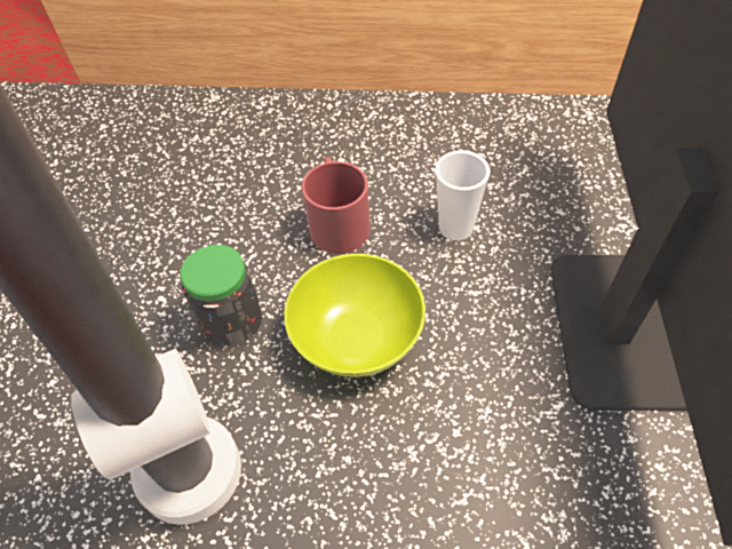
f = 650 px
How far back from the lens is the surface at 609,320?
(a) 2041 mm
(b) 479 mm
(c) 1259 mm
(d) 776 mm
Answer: d
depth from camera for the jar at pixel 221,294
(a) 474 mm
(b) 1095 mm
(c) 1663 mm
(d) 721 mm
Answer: d
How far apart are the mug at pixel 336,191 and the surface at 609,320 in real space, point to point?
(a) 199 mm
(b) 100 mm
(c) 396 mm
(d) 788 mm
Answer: c
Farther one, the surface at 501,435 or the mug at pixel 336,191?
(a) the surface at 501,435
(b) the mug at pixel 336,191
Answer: b
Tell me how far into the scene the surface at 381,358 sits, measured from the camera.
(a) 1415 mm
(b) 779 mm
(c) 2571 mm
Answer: b
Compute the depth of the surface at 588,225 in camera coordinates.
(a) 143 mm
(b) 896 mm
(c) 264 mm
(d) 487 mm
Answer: b
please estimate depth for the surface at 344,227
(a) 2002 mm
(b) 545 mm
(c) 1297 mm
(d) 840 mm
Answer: d
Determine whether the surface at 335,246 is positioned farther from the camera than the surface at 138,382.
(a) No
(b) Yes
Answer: b
